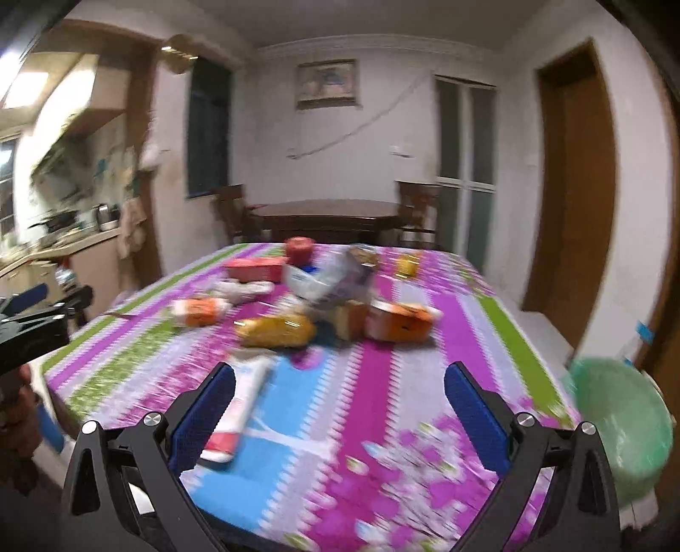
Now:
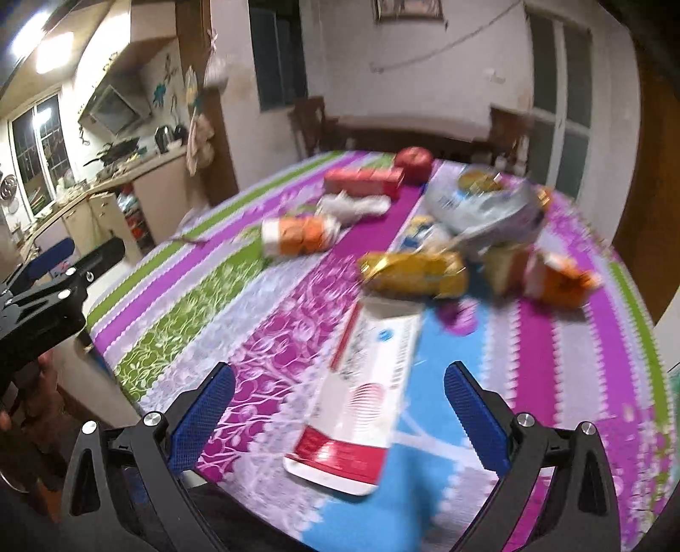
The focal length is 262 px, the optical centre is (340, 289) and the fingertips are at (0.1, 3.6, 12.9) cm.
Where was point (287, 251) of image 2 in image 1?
[191, 323]
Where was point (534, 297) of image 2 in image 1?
[377, 338]
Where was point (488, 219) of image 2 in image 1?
[324, 285]
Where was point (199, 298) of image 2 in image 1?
[128, 355]
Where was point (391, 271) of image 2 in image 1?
[256, 332]
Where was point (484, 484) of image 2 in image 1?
[318, 464]
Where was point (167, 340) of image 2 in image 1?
[105, 381]
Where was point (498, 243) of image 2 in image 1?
[335, 302]
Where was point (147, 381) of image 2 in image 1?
[91, 407]
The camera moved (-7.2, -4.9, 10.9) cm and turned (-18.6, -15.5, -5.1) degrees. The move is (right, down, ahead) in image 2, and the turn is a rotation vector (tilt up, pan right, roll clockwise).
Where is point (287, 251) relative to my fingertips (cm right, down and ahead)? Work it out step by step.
In image 1: (191, 323)
Lens distortion: too large to triangulate
Depth by eye ≈ 33.2 cm
Right of the camera = (x - centre x) · depth / focal length = (287 - 340) · 33.2 / 262 = -6.7 cm
Down from the camera = (y - centre y) · depth / focal length = (251 - 289) · 33.2 / 262 = -4.8 cm
From the fingertips = (right, down, depth) - fingertips = (-6.7, -4.8, 33.2) - (0.1, 3.6, 12.9) = (-6.8, -8.4, 20.3) cm
Is that point where the fingertips would close? no
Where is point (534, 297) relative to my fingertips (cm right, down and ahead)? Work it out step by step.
In image 1: (377, 338)
Lens distortion: too large to triangulate
Depth by eye ≈ 23.6 cm
Right of the camera ≈ 22.1 cm
Down from the camera ≈ 1.0 cm
From the fingertips = (right, down, depth) - fingertips = (22.1, 1.0, 23.6) - (0.1, 3.6, 12.9) = (22.0, -2.6, 10.7) cm
Is that point where the fingertips would close? no
